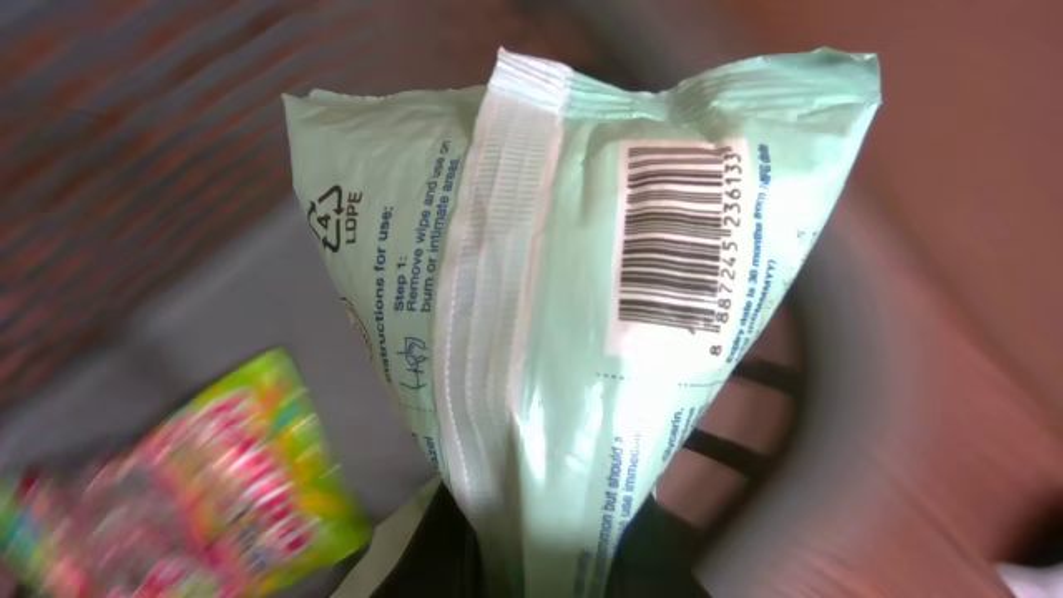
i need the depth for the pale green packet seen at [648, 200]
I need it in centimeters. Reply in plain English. The pale green packet seen at [648, 200] appears at a camera distance of 6.7 centimeters.
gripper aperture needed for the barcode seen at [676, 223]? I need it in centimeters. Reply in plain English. The real width of the barcode seen at [676, 223] is roughly 1.3 centimeters.
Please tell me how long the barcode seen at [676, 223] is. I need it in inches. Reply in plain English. The longest visible dimension of the barcode seen at [676, 223] is 0.9 inches.
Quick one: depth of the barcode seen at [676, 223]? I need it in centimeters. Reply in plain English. Measured from the camera, the barcode seen at [676, 223] is 6.6 centimeters away.
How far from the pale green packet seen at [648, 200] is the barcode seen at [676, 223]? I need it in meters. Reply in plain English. In the real scene, the barcode seen at [676, 223] and the pale green packet seen at [648, 200] are separated by 0.005 meters, point to point.
